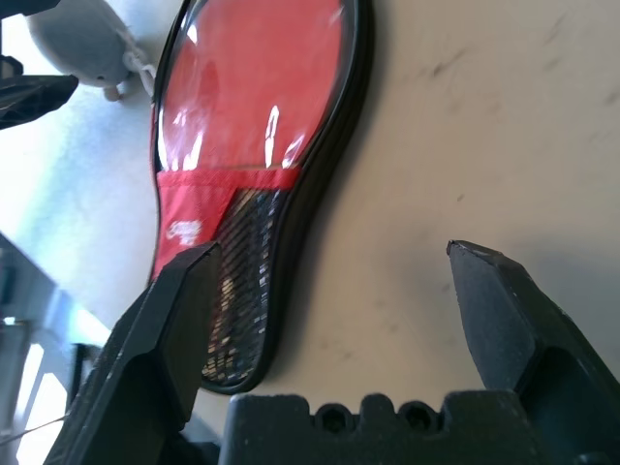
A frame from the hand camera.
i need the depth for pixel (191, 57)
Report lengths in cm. Maybe 28.8 cm.
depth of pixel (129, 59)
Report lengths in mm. Looks like 338 mm.
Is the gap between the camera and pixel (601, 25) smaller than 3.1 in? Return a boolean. False
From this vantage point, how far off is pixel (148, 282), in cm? That's 28.9 cm.
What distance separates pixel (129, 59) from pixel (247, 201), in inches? About 8.6 in apart.
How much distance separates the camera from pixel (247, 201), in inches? It's roughly 8.7 in from the lens.
